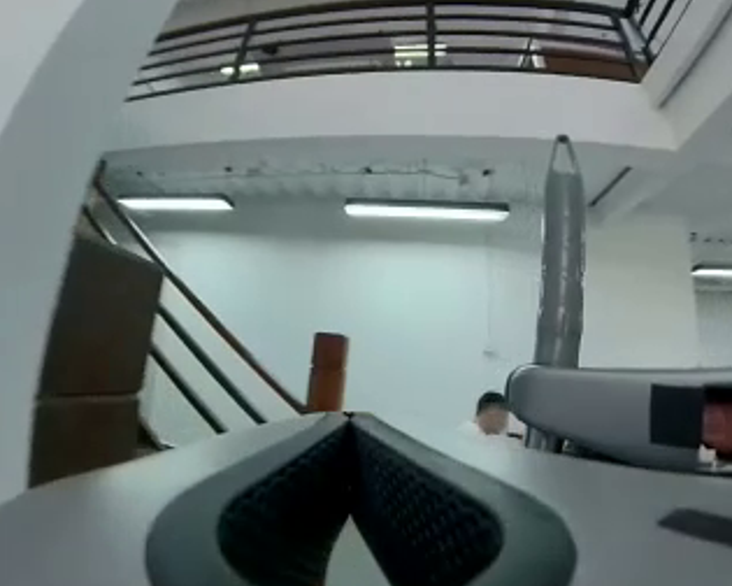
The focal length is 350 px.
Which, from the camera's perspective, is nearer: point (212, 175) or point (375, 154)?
point (375, 154)

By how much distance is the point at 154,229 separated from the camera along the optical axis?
3.48m

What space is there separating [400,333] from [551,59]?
7.558 feet

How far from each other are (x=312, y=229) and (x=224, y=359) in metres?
1.42

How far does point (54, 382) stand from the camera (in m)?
0.25

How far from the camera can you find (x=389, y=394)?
9.074 ft

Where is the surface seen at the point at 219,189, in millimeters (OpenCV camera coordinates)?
(-1427, -986, 3141)

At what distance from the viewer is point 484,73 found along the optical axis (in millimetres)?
1732

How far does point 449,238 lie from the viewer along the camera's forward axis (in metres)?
2.86

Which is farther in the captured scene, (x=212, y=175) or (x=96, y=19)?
(x=212, y=175)

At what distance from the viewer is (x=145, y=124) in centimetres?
209.1

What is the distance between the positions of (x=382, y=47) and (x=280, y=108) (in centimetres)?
94.2

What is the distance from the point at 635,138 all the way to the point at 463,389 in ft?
6.69

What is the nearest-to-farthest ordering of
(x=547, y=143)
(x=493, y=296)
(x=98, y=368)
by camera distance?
(x=98, y=368), (x=547, y=143), (x=493, y=296)

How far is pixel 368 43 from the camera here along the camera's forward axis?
2190 mm

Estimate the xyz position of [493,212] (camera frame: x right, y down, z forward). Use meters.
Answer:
(0.874, -0.530, 2.278)

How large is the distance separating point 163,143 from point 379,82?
4.943 ft

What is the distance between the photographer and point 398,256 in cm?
292.5

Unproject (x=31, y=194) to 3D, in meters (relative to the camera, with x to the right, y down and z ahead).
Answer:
(-0.262, -0.068, 0.201)

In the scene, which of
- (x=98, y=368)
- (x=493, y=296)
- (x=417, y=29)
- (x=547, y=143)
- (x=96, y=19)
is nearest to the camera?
(x=96, y=19)

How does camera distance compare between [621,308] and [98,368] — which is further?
[621,308]

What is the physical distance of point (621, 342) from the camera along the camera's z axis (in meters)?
2.43

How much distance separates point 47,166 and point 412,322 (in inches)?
106.71
